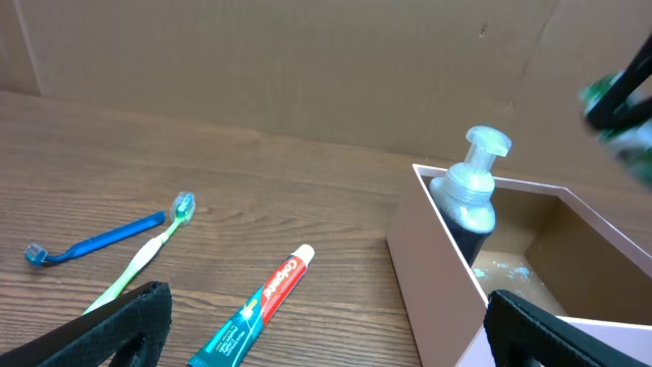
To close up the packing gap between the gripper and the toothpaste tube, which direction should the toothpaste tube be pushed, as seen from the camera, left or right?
right
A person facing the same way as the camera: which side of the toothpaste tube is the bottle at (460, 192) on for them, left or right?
right
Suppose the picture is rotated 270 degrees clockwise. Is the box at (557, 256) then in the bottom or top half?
top
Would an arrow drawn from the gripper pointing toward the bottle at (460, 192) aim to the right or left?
right
